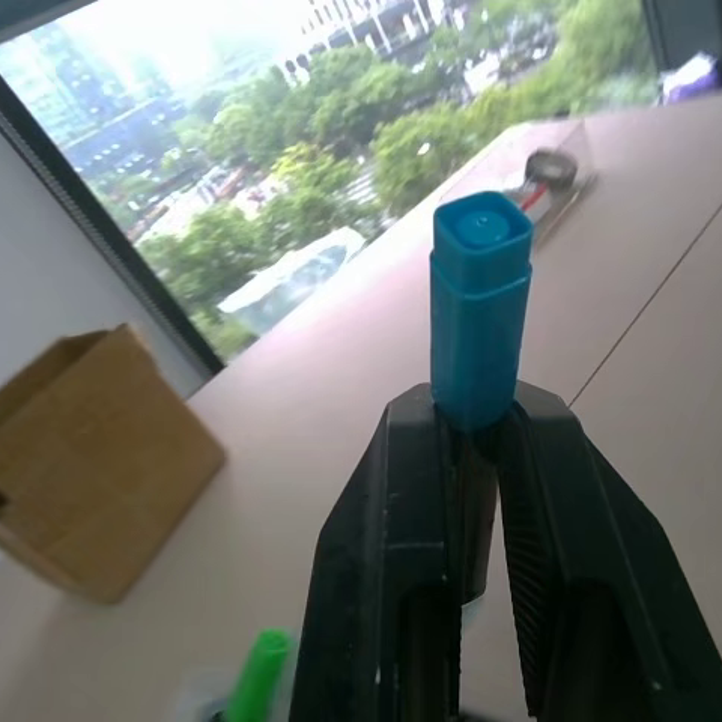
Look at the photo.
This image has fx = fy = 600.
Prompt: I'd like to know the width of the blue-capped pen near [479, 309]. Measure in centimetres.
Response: 1.2 centimetres

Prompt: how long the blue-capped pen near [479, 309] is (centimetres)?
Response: 3.2 centimetres

